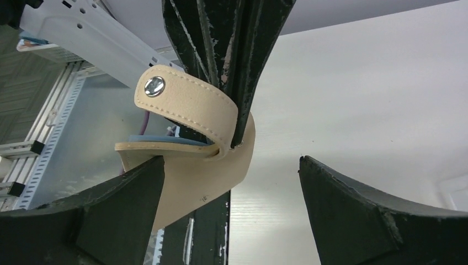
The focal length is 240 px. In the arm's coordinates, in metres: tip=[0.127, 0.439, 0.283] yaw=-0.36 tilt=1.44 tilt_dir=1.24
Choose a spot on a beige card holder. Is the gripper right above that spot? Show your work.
Beige card holder: at (205, 169)
Going straight down, the gripper lands at: (230, 160)
Offset right in the picture ≈ -0.017 m
Offset up in the picture ≈ -0.004 m
Picture right, in the arm's axes = (cos(yaw), sin(yaw)) = (cos(-0.36), sin(-0.36)) = (0.936, -0.352)
Picture up, in the arm's axes = (-sin(yaw), cos(yaw)) = (0.352, 0.936)
Move = offset right × picture right + offset up × picture up = -0.017 × (0.936, -0.352) + (-0.004) × (0.352, 0.936) = (-0.017, 0.002) m
New position = tip + move = (0.127, 0.439) + (-0.017, 0.002) = (0.110, 0.441) m
Distance to move = √((-0.017)² + 0.002²) = 0.017 m
Lined up (within 0.02 m)? 0.017 < 0.02, so yes
